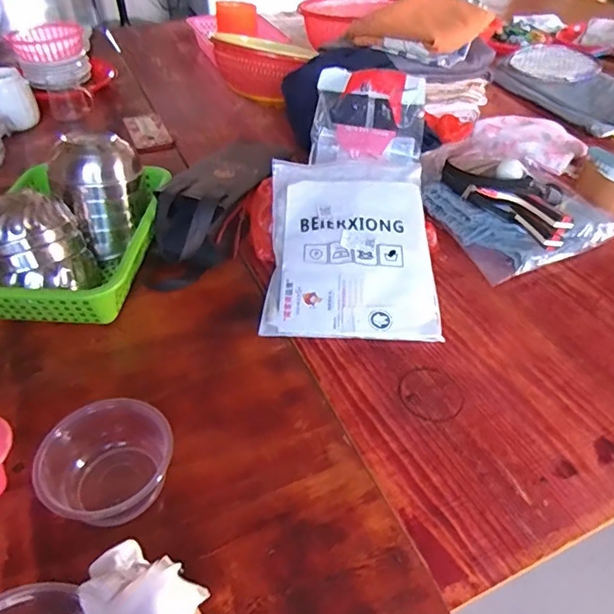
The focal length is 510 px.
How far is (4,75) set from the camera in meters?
1.044

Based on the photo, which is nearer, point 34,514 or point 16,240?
point 34,514

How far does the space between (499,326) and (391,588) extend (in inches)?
14.33

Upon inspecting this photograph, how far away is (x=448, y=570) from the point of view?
44.3cm

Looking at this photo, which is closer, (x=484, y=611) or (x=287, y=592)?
(x=287, y=592)

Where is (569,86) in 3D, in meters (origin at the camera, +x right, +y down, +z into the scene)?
(0.638, -0.535, 1.228)

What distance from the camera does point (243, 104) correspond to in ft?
3.843

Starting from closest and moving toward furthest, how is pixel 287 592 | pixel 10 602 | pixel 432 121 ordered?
pixel 10 602, pixel 287 592, pixel 432 121

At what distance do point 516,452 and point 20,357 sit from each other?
0.569m

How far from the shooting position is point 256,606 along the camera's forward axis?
1.369 ft

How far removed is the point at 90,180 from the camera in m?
0.686

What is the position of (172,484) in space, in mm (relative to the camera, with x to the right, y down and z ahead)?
(-129, 170, 486)

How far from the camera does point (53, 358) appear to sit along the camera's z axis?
23.90 inches

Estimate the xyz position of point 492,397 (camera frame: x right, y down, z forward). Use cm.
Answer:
(21.1, 10.3, 57.5)

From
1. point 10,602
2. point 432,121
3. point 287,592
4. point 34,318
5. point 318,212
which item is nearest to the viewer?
point 10,602

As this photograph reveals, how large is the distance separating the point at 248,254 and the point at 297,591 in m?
0.457

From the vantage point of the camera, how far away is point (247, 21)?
129.1 centimetres

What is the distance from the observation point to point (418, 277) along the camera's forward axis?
0.676m

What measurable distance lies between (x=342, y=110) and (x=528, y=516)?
0.648 metres

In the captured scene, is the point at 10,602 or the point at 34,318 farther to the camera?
the point at 34,318

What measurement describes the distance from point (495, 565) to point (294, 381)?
0.878 feet

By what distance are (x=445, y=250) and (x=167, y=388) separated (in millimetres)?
456

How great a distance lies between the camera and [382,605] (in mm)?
417
